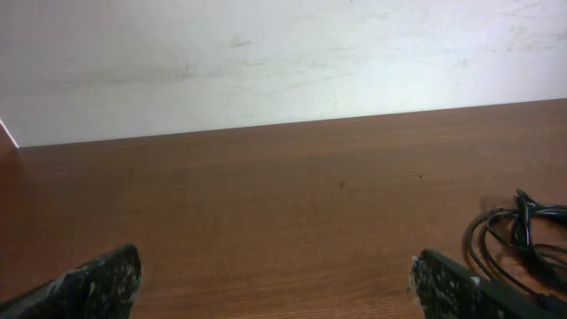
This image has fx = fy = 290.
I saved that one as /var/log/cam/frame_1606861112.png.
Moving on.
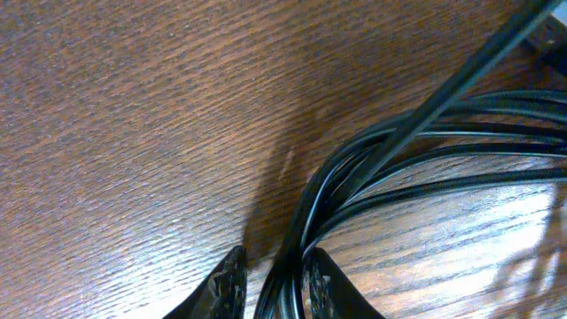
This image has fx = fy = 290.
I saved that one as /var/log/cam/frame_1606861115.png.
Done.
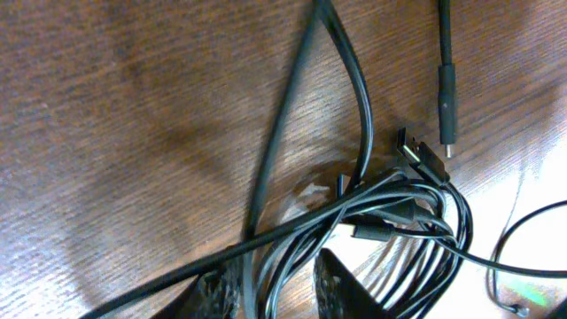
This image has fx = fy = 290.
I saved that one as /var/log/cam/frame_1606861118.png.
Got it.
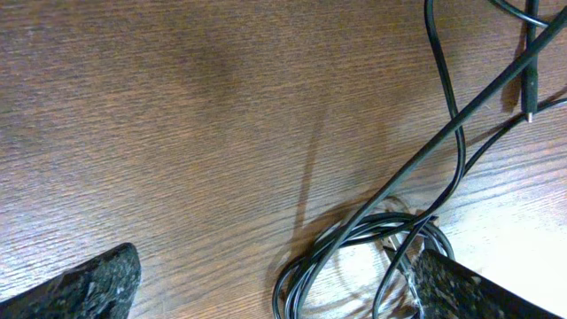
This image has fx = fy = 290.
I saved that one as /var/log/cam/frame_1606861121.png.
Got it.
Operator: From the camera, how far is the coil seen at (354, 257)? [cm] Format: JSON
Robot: {"value_cm": 18.8}
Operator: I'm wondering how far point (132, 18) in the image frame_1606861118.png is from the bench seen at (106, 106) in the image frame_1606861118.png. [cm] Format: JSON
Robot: {"value_cm": 2.5}
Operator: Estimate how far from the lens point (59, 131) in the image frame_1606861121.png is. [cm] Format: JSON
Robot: {"value_cm": 11.6}
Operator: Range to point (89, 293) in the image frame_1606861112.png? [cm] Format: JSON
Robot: {"value_cm": 6.9}
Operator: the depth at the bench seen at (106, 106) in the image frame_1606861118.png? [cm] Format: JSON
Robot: {"value_cm": 8.0}
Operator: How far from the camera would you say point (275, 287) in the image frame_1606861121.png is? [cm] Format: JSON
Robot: {"value_cm": 17.4}
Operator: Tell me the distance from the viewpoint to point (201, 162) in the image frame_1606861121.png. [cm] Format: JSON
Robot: {"value_cm": 13.8}
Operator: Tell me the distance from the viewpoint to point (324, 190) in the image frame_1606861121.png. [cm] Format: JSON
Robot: {"value_cm": 16.4}
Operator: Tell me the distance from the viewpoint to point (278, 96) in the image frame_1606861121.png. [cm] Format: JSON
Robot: {"value_cm": 13.8}
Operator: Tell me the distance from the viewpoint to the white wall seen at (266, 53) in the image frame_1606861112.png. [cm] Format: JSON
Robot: {"value_cm": 54.9}
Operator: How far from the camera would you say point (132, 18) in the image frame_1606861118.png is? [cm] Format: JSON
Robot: {"value_cm": 7.5}
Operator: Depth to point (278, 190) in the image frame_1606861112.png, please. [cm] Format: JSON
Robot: {"value_cm": 41.2}
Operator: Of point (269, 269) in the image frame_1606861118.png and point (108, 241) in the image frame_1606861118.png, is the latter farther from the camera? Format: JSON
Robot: {"value": false}
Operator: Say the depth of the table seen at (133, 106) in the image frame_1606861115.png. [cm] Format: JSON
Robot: {"value_cm": 8.9}
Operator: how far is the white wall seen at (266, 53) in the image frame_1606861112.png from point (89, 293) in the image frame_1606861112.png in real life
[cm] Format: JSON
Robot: {"value_cm": 53.5}
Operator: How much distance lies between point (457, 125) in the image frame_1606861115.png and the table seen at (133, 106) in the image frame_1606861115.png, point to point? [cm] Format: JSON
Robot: {"value_cm": 9.9}
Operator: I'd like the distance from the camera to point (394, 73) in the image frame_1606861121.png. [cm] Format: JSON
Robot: {"value_cm": 15.3}
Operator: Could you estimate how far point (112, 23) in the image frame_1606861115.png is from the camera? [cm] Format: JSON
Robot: {"value_cm": 8.3}
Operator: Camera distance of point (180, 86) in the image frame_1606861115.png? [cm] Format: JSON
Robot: {"value_cm": 8.7}
